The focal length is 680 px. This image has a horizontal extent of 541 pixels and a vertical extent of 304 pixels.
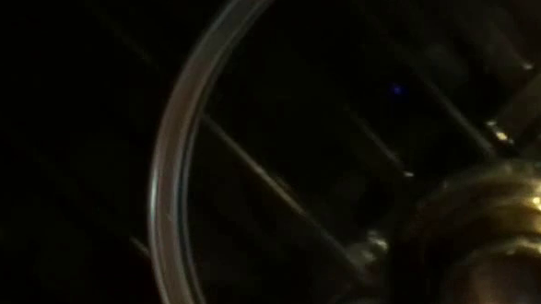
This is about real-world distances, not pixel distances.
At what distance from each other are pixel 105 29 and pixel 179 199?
0.10m

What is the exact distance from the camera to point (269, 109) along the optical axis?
26.7 cm

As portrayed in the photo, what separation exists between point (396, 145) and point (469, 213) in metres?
0.12

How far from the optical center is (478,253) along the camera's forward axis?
5.61 inches

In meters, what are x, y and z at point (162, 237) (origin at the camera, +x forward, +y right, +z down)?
(0.200, -0.030, 0.025)

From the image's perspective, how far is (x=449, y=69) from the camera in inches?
10.32

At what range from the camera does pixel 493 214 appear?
0.15m

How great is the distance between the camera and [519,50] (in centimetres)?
25.7

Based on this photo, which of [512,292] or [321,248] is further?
[321,248]

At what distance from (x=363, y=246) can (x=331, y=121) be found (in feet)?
0.17

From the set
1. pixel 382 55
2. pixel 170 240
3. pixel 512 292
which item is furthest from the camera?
pixel 382 55

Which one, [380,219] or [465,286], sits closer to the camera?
[465,286]

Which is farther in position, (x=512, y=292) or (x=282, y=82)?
(x=282, y=82)

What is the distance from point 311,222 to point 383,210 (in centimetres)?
3.0

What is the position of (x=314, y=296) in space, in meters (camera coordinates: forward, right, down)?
(0.274, 0.018, 0.059)

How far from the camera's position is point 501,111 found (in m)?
0.26

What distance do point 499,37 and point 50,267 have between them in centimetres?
19.8

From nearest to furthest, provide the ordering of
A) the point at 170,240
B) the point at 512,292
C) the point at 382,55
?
the point at 512,292 < the point at 170,240 < the point at 382,55

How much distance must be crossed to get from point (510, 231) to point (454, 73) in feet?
0.43

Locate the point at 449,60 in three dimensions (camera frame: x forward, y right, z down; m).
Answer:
(0.262, 0.070, -0.036)

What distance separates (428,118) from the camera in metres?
0.27

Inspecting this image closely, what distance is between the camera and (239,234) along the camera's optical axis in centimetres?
27.1

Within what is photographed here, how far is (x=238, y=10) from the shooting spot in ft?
0.60
